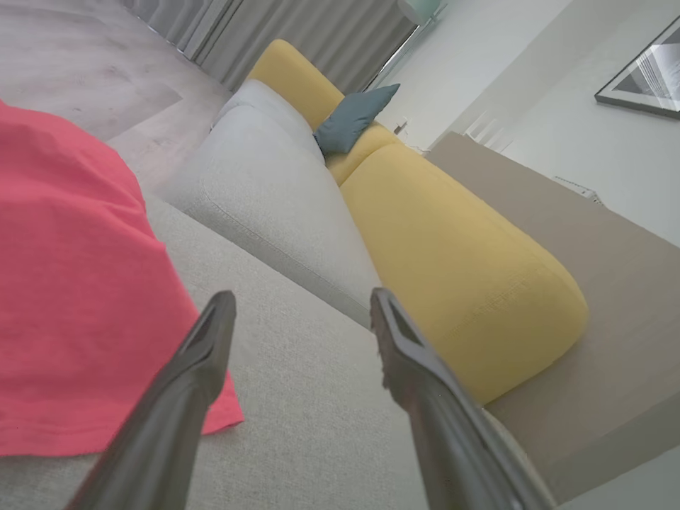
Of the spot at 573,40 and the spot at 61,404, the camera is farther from the spot at 573,40.
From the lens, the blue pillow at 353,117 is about 1.85 m away.
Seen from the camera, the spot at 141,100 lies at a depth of 1.57 m.
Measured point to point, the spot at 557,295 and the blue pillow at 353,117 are 1.41 m apart.
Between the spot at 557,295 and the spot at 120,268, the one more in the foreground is the spot at 120,268.
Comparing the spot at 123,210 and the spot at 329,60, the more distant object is the spot at 329,60.
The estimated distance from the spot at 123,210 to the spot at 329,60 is 3.68 m.
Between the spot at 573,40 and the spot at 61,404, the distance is 2.36 m.
